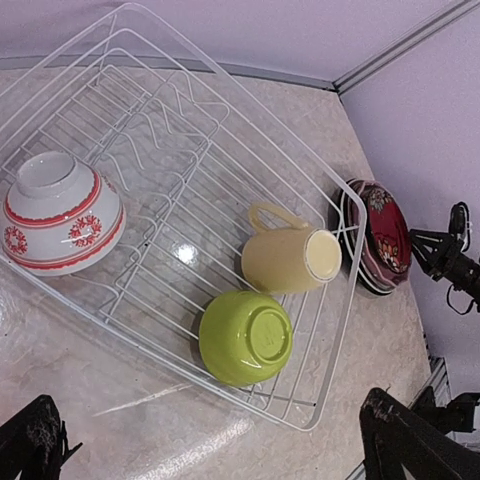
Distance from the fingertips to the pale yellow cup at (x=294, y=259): 27.7 centimeters.
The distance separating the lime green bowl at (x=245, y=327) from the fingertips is 25.5 centimeters.
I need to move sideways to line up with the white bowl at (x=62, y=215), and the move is 10.2 centimeters left.
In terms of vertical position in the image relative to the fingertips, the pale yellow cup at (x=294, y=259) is further up.
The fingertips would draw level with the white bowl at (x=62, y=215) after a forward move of 15.9 centimeters.
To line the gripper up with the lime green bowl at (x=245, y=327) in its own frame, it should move 4.0 centimeters right and 14.2 centimeters down.
